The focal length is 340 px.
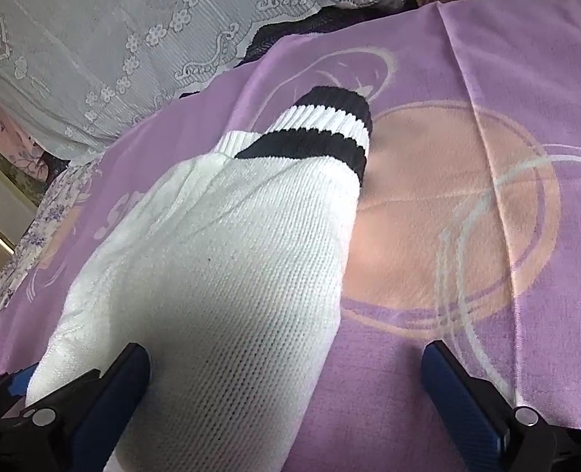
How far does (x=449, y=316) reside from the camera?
0.384ft

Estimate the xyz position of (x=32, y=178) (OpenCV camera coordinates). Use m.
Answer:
(-1.253, -0.295, 1.300)

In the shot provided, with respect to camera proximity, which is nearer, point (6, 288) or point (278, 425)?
point (278, 425)

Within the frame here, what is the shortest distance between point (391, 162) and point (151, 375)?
0.164 m

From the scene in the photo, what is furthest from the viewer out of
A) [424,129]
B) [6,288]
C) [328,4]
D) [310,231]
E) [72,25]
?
[6,288]

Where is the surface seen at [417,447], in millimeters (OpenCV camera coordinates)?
(43, 70, 92)

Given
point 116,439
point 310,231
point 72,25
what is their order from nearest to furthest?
1. point 116,439
2. point 310,231
3. point 72,25

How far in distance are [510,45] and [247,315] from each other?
0.800 ft

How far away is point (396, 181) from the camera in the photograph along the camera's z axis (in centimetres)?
17.8

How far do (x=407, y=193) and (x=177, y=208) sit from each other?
5.34 inches

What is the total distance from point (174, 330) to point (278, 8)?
0.539m

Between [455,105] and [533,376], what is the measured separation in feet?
0.551

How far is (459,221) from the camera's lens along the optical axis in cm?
14.1

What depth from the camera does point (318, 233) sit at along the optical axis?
0.143 metres

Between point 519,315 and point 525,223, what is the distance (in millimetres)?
44

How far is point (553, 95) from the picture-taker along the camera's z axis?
14.4cm

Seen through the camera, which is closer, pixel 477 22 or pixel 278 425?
pixel 278 425

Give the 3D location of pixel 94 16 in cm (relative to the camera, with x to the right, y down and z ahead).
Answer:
(-40.9, -46.8, 51.9)

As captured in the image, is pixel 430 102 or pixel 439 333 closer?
pixel 439 333

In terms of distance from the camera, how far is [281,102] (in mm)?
324

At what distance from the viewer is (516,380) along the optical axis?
0.288 ft

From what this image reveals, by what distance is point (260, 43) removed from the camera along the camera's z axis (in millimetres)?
530

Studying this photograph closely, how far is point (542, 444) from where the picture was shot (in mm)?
49
